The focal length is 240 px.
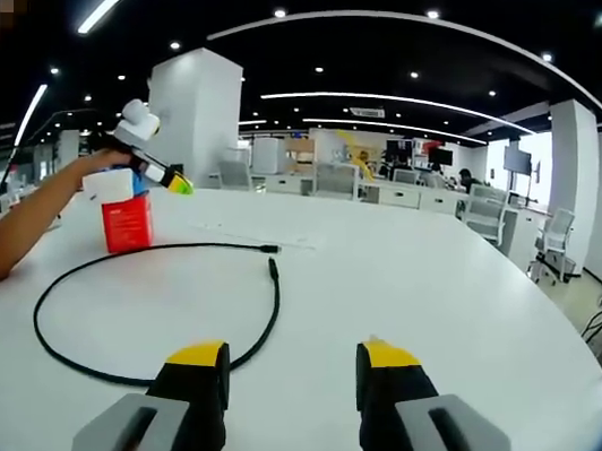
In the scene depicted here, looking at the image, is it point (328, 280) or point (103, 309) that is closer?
point (103, 309)

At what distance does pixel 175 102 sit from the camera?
8.172ft

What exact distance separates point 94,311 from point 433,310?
39.4 cm

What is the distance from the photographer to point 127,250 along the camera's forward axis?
34.2cm

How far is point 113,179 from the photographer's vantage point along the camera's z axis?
0.288 m

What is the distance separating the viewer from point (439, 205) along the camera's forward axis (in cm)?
205.5

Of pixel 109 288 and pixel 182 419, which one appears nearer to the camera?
pixel 182 419

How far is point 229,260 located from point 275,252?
8.1cm

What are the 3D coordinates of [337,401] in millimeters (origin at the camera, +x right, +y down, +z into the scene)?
(27, 123, 133)

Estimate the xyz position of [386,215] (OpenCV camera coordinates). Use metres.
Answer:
(0.287, -0.034, 0.767)

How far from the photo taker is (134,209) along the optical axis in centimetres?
33.6

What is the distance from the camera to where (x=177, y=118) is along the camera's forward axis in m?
2.510

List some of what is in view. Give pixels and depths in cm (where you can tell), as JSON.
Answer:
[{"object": "cable", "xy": [59, 277]}, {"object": "red box", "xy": [126, 224], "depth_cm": 33.3}, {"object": "forearm", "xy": [23, 230]}]

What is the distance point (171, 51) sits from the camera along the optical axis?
2.448m

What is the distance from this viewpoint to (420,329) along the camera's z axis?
0.693 feet

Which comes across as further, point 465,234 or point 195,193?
point 195,193

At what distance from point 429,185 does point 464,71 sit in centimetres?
216.6

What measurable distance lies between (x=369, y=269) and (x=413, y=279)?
0.071 metres
